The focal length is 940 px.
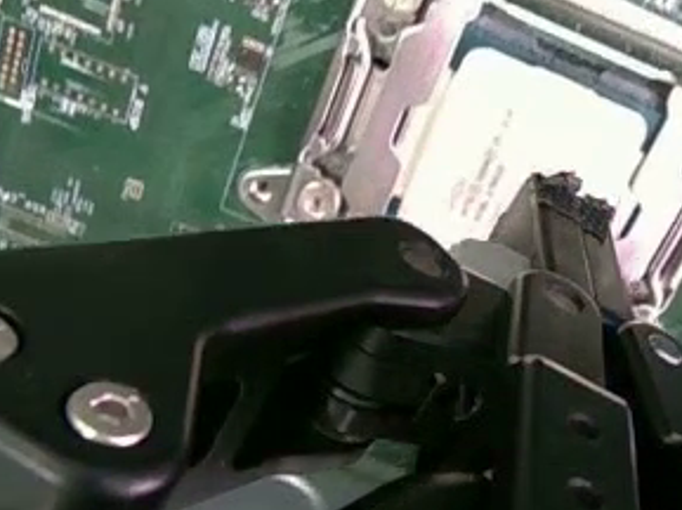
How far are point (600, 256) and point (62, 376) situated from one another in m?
0.100

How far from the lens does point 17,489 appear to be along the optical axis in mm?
72

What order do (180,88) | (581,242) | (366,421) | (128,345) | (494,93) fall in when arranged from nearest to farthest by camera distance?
1. (128,345)
2. (366,421)
3. (581,242)
4. (494,93)
5. (180,88)

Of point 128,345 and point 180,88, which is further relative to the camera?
point 180,88

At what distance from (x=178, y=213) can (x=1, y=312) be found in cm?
12.9

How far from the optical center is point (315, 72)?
0.190 meters

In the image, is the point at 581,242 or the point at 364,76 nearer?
the point at 581,242

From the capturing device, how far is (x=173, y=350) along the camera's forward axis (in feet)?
0.280

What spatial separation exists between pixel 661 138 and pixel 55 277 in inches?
4.97

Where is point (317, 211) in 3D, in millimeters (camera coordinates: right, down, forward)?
(-4, -9, 199)

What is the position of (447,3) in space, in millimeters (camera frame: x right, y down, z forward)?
(20, -46, 172)

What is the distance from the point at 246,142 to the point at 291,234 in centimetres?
9.3

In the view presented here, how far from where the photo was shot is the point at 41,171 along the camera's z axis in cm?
21.2

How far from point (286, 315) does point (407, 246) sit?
0.027 m

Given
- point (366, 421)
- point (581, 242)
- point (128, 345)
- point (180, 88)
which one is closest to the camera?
point (128, 345)

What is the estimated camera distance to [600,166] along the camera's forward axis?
7.09 inches

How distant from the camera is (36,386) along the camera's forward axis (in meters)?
0.076

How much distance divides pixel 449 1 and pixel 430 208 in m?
0.041

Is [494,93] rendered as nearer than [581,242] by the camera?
No

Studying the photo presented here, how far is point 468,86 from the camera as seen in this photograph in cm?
17.8

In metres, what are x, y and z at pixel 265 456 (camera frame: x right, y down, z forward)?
(-0.008, 0.023, 0.107)

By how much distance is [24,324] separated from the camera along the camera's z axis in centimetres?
8.2

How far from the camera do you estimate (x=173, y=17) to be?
7.52 inches
